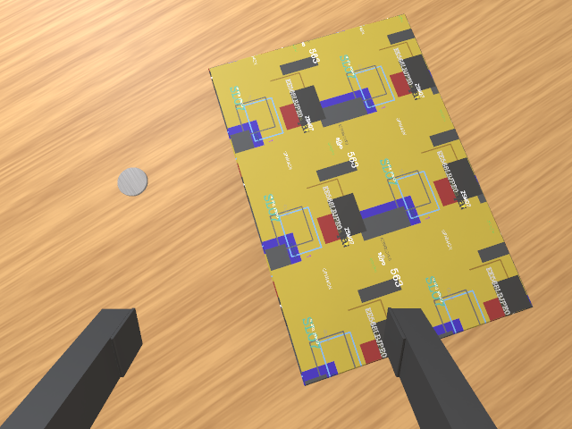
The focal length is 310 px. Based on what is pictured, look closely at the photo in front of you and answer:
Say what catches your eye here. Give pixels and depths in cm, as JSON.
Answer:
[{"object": "box", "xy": [362, 195], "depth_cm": 17.0}, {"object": "coin", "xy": [132, 181], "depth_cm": 19.7}]

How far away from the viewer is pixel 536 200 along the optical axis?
199mm

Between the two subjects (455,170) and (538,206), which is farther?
(538,206)

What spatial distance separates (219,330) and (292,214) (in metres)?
0.083

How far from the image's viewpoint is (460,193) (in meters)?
0.170

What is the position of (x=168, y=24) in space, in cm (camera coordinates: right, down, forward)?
(-8.3, -13.5, 21.9)

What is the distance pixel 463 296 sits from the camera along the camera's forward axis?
0.527 ft

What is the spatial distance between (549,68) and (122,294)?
12.60 inches

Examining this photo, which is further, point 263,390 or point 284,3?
point 284,3

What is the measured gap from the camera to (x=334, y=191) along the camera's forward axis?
0.170 metres

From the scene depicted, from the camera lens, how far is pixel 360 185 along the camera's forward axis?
0.560ft

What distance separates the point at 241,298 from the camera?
0.187m

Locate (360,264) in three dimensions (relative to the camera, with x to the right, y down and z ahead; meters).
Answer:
(0.039, 0.026, 0.163)

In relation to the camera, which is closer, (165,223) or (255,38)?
(165,223)

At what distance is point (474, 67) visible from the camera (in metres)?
0.215

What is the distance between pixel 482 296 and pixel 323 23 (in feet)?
0.663

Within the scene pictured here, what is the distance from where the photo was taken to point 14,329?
0.602 ft

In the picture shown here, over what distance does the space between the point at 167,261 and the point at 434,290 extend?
154 millimetres
